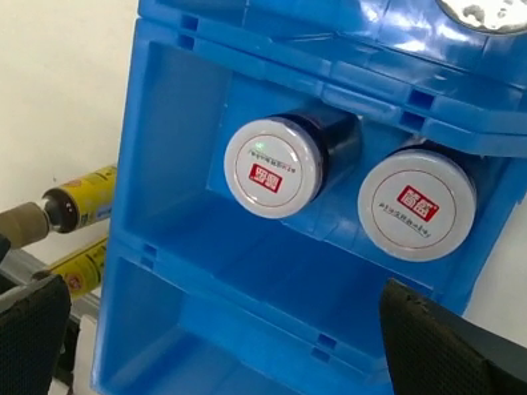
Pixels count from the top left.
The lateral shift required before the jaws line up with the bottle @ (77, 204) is 122 mm left.
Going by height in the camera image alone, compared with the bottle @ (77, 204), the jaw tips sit lower.
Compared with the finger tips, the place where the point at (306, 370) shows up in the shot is lower.
